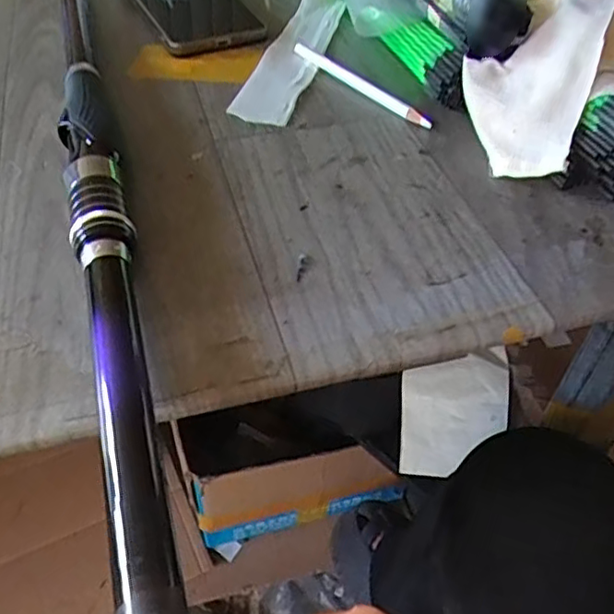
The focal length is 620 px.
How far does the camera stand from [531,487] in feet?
1.362

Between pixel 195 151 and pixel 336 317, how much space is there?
150mm

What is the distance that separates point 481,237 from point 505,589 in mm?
247

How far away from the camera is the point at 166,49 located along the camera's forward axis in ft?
1.461

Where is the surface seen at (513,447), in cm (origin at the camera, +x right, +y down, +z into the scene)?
(14.3, 9.7, 42.8)

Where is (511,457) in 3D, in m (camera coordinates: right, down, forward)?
(0.140, 0.103, 0.425)

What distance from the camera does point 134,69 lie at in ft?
1.420

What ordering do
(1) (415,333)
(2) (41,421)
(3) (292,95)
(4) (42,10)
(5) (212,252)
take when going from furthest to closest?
1. (4) (42,10)
2. (3) (292,95)
3. (5) (212,252)
4. (1) (415,333)
5. (2) (41,421)

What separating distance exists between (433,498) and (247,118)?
1.486 feet

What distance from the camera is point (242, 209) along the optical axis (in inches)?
12.77

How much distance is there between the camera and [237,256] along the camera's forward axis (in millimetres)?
300

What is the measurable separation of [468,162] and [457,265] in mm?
88

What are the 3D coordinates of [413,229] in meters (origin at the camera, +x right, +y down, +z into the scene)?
(0.054, -0.040, 0.317)

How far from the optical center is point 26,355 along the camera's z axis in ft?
0.847

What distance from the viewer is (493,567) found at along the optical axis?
41.5cm

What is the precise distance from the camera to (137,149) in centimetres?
35.9

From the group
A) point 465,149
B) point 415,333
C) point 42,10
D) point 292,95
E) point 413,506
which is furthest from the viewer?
point 413,506

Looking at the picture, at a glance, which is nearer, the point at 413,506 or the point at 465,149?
the point at 465,149

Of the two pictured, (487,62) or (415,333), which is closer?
(415,333)

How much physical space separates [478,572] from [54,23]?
1.651 feet

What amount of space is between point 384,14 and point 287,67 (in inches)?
3.06

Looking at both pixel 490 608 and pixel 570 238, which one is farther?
pixel 490 608

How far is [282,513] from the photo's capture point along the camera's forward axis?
842mm
